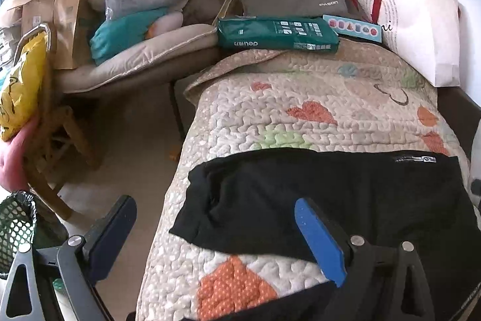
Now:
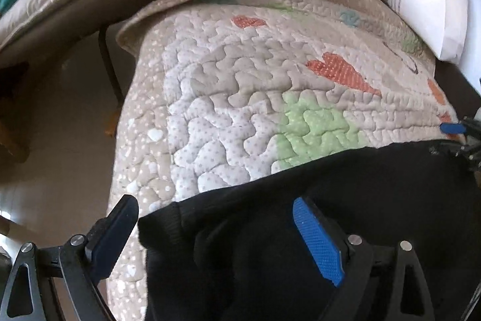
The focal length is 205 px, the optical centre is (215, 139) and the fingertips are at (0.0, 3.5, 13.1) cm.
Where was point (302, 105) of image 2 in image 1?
[275, 131]
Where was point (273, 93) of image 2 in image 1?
[260, 125]
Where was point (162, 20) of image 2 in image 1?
[212, 84]
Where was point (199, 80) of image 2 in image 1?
[225, 119]
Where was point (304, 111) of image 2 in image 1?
[275, 134]
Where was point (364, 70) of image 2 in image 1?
[336, 109]
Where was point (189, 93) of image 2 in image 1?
[220, 125]
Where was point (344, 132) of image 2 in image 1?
[298, 144]
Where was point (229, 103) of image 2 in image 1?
[237, 130]
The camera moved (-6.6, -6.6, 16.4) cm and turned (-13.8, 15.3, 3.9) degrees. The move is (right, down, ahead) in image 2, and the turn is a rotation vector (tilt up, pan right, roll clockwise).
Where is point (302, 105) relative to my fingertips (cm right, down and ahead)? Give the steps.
In image 1: (275, 131)
Lens distortion: small
Without the rotation = (275, 131) rotated by (13.8, -15.3, -3.9) degrees = (217, 79)
Parallax in x = 217 - 302 = -85 px
Pixels from centre = 217 - 215 = 2 px
Depth = (focal length * move right - pixels from centre * move ahead) / parallax = (205 * (-6.6) - 2 * 16.4) / (-85) = (-1353 - 32.8) / (-85) = -1385.8 / (-85) = 16.3 cm
Right of the camera ~ 7.4 cm
Down from the camera ~ -2.9 cm
From the fingertips = (right, down, depth) - fingertips = (7.4, -2.9, 16.3) - (0.0, 3.5, 13.1) = (7.4, -6.4, 3.2) cm
Between the fingers? no
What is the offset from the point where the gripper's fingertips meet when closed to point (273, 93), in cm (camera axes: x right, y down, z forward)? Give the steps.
In image 1: (260, 125)
Lens distortion: small
Without the rotation = (260, 125) rotated by (13.8, -15.3, -3.9) degrees = (202, 73)
Parallax in x = 202 - 273 = -71 px
Pixels from centre = 202 - 215 = -13 px
Depth = (focal length * move right - pixels from centre * move ahead) / parallax = (205 * (-6.6) - (-13) * 16.4) / (-71) = (-1353 - (-213.2)) / (-71) = -1139.8 / (-71) = 16.1 cm
Right of the camera ~ 4.8 cm
Down from the camera ~ -3.8 cm
From the fingertips = (right, down, depth) - fingertips = (4.8, -3.8, 16.1) - (0.0, 3.5, 13.1) = (4.8, -7.3, 3.0) cm
Between the fingers? no
